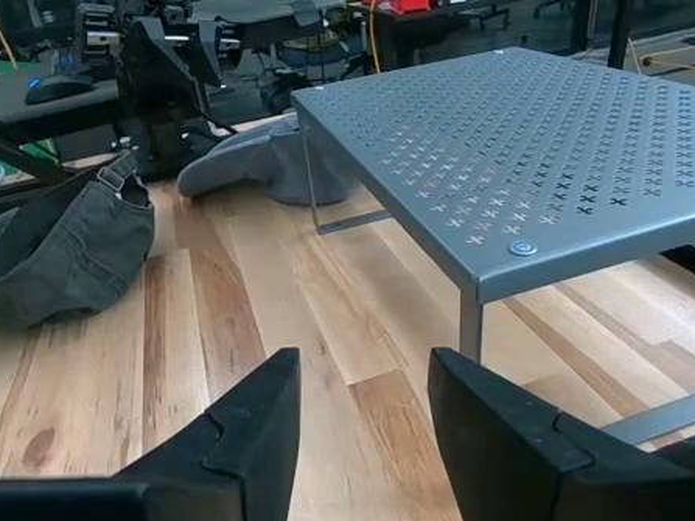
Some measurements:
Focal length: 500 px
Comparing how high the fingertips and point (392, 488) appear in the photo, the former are higher.
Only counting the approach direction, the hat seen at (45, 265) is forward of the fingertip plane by 26.3 centimetres.
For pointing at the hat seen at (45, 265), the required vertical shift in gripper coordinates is down.
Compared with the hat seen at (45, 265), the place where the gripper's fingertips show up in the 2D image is lower.
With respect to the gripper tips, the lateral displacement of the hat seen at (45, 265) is 22.3 centimetres to the left.
